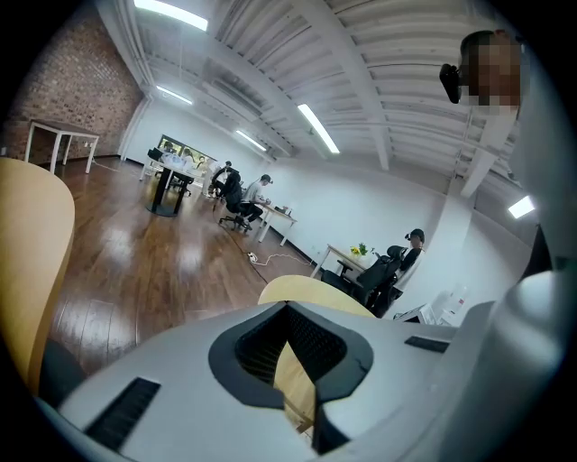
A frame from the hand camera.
Input: For this image, determine the depth of the point at 388,232. Round it.
Output: approximately 2.2 m
Input: The point at 386,202 closer than 1.2 m to the lens?
Output: no
Input: what is distance of the point at 209,172 to the camera
Round it.
Output: approximately 4.2 m
Input: how about the point at 299,256, is it farther than 2.5 m from the camera
Output: yes
Input: What's the camera depth reading for the point at 400,186? Round it.
Output: approximately 2.1 m
